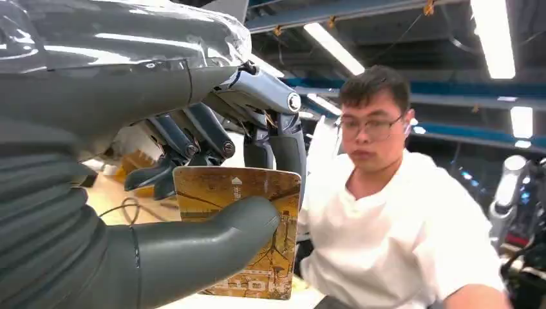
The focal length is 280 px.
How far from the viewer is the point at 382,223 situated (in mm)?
628

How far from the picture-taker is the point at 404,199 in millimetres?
609

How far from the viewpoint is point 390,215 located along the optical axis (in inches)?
24.29

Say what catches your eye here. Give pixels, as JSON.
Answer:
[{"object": "card", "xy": [207, 192]}]

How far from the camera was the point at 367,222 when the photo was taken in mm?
648

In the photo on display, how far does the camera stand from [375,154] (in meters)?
0.605
